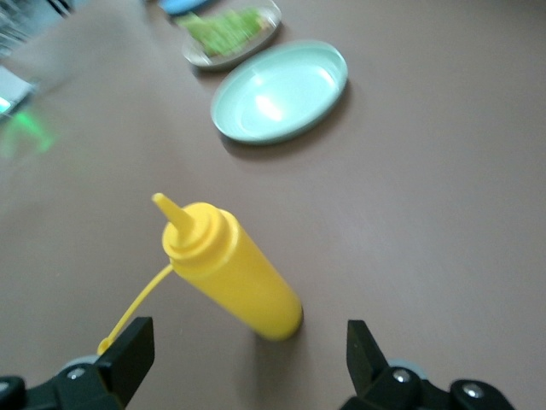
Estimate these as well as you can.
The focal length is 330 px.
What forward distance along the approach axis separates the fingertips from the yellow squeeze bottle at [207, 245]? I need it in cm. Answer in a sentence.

The approach depth from the fingertips to the yellow squeeze bottle at [207, 245] is about 1.6 centimeters.

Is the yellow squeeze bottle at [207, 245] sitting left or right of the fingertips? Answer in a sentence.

To line up with the yellow squeeze bottle at [207, 245], the gripper must shift left.

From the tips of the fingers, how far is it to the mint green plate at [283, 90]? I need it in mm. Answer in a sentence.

Distance from the claw tips to the mint green plate at [283, 90] is estimated at 395 millimeters.

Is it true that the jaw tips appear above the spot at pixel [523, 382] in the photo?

Yes.

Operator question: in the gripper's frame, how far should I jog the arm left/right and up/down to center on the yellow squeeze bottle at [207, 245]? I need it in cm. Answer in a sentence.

To center the yellow squeeze bottle at [207, 245] on the tool axis, the gripper moves 2.5 centimeters left and 3.7 centimeters up.

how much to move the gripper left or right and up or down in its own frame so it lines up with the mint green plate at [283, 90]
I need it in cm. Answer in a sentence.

Aligning the claw with the mint green plate at [283, 90] in the gripper frame takes 2.7 centimeters right and 19.2 centimeters up.

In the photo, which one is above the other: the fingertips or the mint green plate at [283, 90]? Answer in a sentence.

In the photo, the mint green plate at [283, 90] is above the fingertips.

